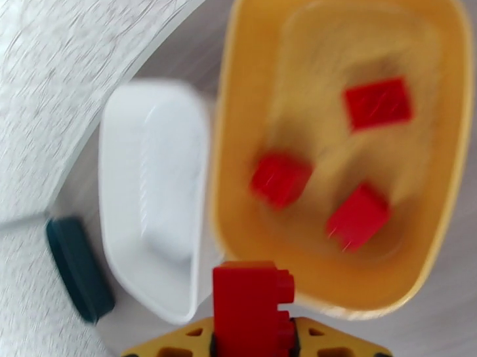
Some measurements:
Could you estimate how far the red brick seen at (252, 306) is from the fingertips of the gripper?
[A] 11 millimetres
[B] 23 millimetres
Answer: [B]
